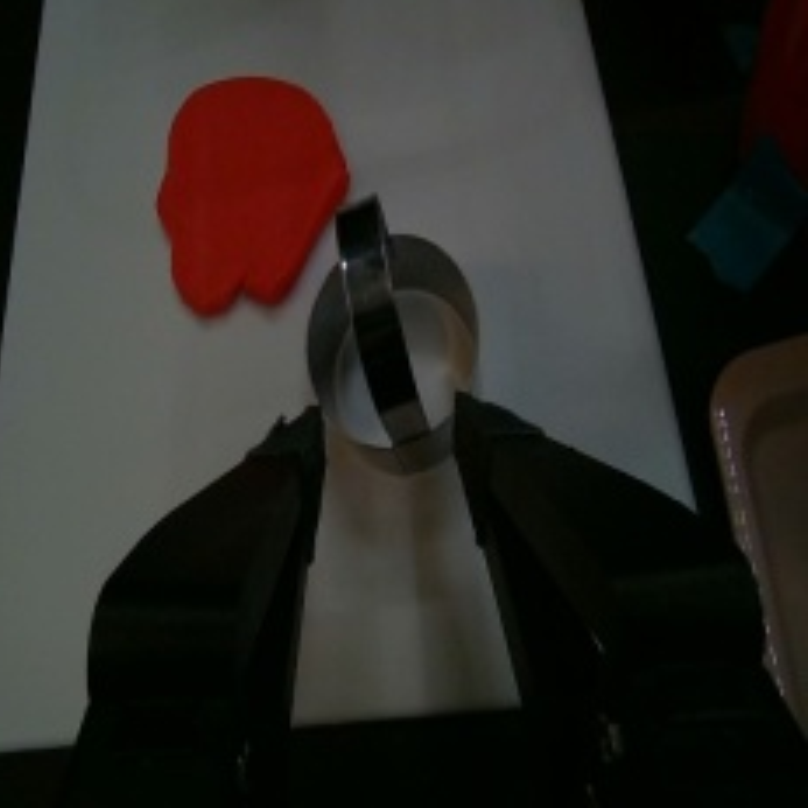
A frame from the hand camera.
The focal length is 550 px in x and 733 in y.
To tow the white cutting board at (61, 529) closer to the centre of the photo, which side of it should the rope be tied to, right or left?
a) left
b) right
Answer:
b) right
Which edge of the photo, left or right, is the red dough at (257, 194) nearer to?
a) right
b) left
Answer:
b) left
